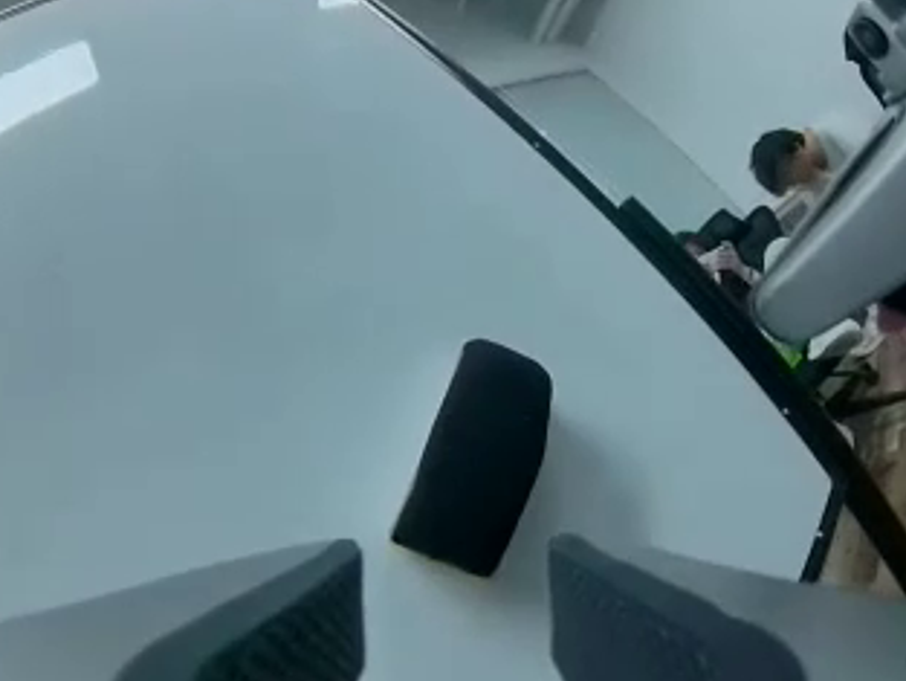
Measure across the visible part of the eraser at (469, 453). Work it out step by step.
Real span ≈ 5.1 cm
Edge pixels: (430, 438), (535, 480)
Span in pixels = √((535 − 430)² + (480 − 438)²) = 113 px
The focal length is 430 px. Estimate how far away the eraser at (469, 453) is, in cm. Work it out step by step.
Distance = focal length × real span ÷ span in pixels = 430 × 5.1 ÷ 113 = 19.4 cm
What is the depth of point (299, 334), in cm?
22.5
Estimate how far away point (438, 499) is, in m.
0.175
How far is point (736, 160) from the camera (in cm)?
264.3
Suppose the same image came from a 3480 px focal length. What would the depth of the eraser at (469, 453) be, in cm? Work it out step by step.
Distance = focal length × real span ÷ span in pixels = 3480 × 5.1 ÷ 113 = 157.1 cm
